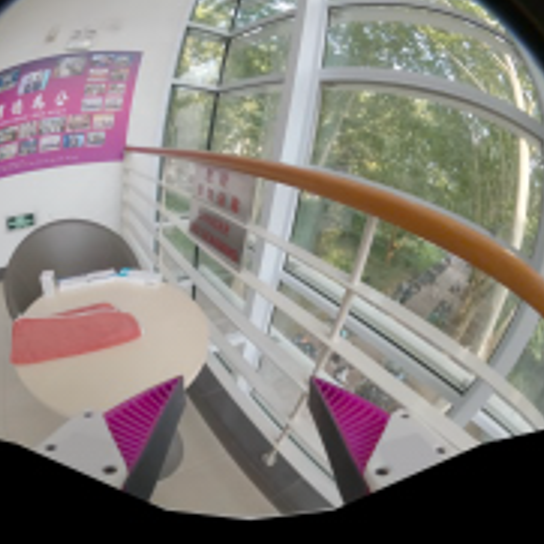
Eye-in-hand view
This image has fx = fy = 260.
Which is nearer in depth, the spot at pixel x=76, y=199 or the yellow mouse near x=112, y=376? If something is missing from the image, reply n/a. n/a
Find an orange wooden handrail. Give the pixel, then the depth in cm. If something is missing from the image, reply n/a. x=365, y=202, 46.6 cm
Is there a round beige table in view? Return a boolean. true
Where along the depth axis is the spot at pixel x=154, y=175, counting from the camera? 235.7 cm
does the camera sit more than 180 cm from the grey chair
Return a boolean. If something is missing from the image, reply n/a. false
